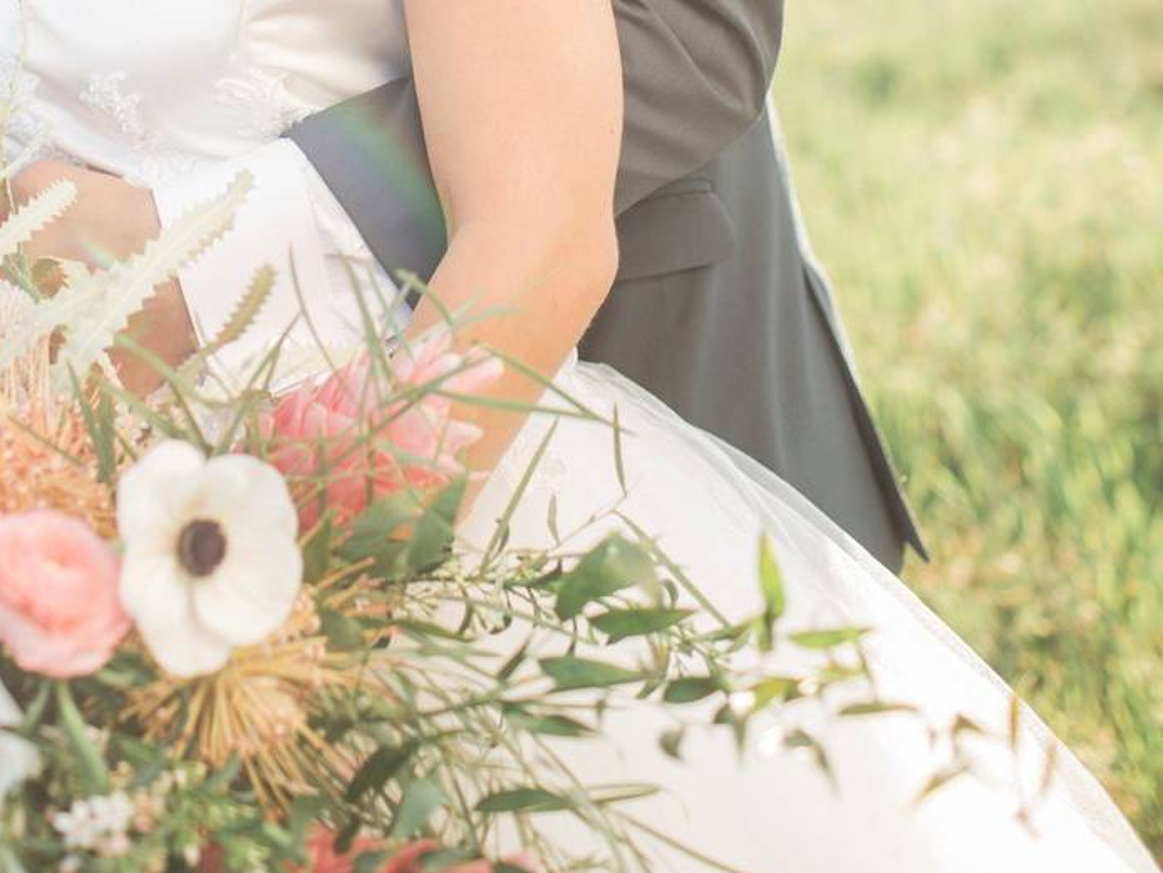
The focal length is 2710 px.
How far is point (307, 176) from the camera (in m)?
1.294
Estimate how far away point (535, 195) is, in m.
1.197
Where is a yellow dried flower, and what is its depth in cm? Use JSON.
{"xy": [260, 709], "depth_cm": 95.4}
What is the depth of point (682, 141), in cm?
139.3
